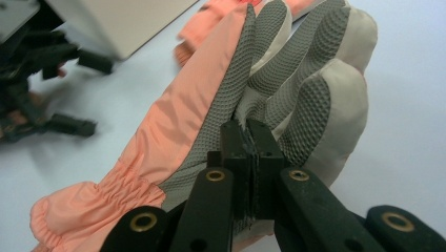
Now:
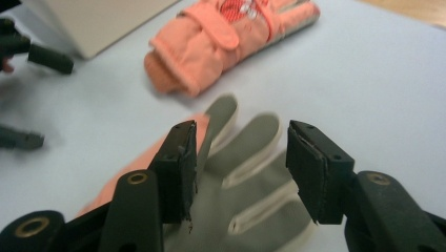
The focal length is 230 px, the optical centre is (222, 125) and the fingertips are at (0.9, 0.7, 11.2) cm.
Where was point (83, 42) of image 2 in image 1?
[120, 44]
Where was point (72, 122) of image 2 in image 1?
[117, 111]
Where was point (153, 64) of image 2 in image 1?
[183, 54]
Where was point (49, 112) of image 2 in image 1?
[97, 106]
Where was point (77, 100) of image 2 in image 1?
[119, 93]
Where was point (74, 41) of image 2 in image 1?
[112, 44]
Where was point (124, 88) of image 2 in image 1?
[158, 79]
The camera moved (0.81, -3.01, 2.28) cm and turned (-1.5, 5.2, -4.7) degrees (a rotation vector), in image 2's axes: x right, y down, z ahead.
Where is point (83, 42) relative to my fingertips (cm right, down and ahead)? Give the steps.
Same point in image 1: (120, 44)
Lens distortion: small
Without the rotation = (120, 44) rotated by (1.5, -5.2, 4.7) degrees = (100, 24)
Shift in y = 24 - 42 = -18 px
Pixels from centre = 24 - 125 = -101 px
Depth = (focal length * move down - pixels from centre * move ahead) / shift = (230 * (-3.01) - (-101) * 2.28) / (-18) = (-692.3 - (-230.28)) / (-18) = -462.02 / (-18) = 25.7 cm
Right of the camera ≈ -15.7 cm
Down from the camera ≈ -9.4 cm
Offset = (right, down, depth) - fingertips = (-15.7, -9.4, 25.7) - (0.9, 0.7, 11.2) = (-16.6, -10.1, 14.5) cm
Between the fingers? no
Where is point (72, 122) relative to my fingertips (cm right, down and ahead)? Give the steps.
Same point in image 1: (117, 111)
Lens distortion: small
Without the rotation = (117, 111) rotated by (1.5, -5.2, 4.7) degrees = (92, 94)
Shift in y = 94 - 122 = -28 px
Pixels from centre = 94 - 125 = -31 px
Depth = (focal length * move down - pixels from centre * move ahead) / shift = (230 * (-3.01) - (-31) * 2.28) / (-28) = (-692.3 - (-70.68)) / (-28) = -621.62 / (-28) = 22.2 cm
Right of the camera ≈ -14.7 cm
Down from the camera ≈ -0.3 cm
Offset = (right, down, depth) - fingertips = (-14.7, -0.3, 22.2) - (0.9, 0.7, 11.2) = (-15.6, -1.0, 11.0) cm
Between the fingers? no
